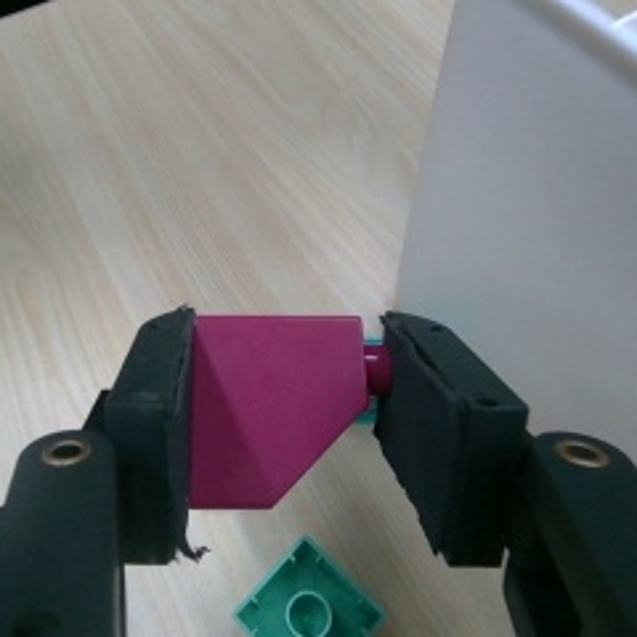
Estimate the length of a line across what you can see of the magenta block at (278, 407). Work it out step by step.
True size ~ 2.9 cm
Endpoints: (278, 317), (278, 497)
Apparent size = 497 - 317 = 180 px
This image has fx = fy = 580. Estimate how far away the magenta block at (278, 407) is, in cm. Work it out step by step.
Distance from the camera = focal length * true size / apparent size = 580 * 2.9 / 180 = 9.3 cm
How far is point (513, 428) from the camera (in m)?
0.070
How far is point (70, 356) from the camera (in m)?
0.237
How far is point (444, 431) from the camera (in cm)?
7.5
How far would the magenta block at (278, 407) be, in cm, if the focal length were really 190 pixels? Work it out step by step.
Distance from the camera = focal length * true size / apparent size = 190 * 2.9 / 180 = 3.1 cm
